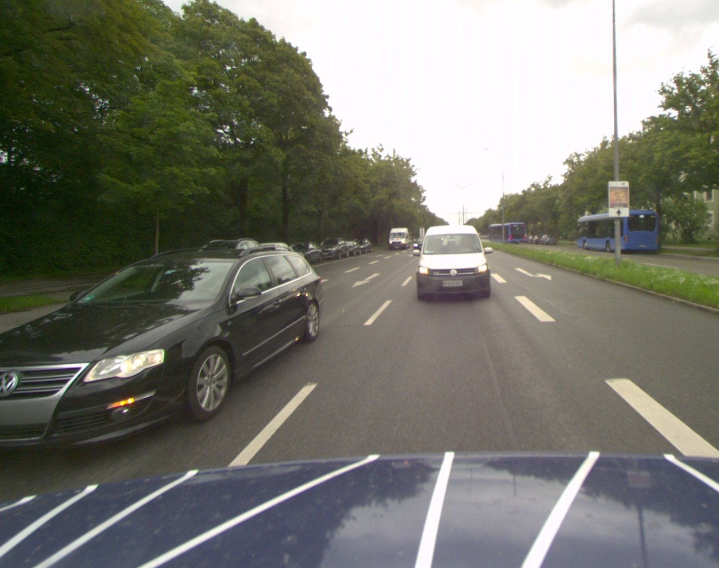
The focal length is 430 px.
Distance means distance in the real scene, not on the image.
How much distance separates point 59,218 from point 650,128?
3356 centimetres

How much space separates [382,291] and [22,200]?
16558 millimetres

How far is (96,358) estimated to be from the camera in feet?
12.4

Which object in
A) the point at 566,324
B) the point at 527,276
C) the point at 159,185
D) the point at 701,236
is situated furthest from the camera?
the point at 701,236

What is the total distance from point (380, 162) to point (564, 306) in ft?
154

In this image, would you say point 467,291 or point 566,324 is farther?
point 467,291

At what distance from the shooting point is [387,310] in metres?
9.93

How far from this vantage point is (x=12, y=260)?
20.4 meters

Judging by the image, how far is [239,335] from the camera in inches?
188

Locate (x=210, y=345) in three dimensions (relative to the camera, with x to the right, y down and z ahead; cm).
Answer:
(-122, 52, 423)

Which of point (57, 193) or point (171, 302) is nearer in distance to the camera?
point (171, 302)

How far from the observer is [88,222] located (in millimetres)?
23231

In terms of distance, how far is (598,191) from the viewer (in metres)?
35.7

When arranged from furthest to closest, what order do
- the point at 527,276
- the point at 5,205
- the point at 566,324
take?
the point at 5,205, the point at 527,276, the point at 566,324

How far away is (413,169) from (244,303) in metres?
53.1

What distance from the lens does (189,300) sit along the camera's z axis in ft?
19.6

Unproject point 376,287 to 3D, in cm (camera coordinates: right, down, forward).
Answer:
(73, 12, 1432)

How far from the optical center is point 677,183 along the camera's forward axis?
2888cm

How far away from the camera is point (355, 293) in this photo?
43.8ft

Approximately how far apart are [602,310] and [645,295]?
1.92 meters

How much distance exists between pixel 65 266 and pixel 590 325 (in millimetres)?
22501

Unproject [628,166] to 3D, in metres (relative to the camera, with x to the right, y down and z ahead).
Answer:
(19.94, -8.57, 27.55)

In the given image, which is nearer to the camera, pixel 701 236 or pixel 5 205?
pixel 5 205
